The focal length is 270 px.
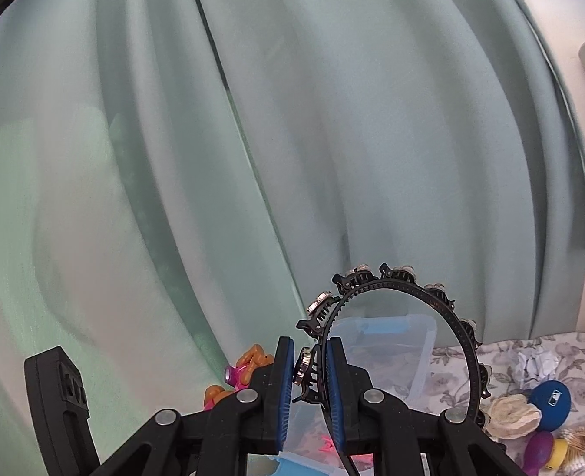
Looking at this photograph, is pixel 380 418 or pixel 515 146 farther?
pixel 515 146

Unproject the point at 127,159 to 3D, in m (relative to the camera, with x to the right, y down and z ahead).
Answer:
(-0.276, -0.140, 0.371)

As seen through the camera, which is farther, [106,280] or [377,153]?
[377,153]

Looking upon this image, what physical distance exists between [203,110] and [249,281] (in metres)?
0.335

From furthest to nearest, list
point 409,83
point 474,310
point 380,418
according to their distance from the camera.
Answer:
point 474,310 > point 409,83 > point 380,418

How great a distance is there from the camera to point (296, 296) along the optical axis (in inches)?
21.05

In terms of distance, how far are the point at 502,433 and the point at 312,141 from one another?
566 mm

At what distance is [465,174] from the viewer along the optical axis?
1.144 feet

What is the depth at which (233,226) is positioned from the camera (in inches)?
18.43

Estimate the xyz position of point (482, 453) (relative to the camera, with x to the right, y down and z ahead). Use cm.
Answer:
(4.9, 5.3, 3.7)

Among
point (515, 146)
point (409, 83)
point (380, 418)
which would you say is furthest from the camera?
point (409, 83)

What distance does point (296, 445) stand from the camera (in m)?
0.382

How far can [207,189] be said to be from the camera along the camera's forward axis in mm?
438

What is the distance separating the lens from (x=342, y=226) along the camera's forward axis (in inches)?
19.65

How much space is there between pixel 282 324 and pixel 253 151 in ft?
1.127

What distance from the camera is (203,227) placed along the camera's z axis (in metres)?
0.407

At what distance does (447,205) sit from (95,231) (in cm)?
52.5

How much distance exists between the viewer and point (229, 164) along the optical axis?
0.466 m

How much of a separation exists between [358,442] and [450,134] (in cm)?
42.6

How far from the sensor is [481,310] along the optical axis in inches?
15.89

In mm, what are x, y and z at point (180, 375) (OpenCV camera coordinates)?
(-168, 197, 329)

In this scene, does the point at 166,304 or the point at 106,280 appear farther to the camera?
the point at 166,304

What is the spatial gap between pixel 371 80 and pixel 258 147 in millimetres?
239
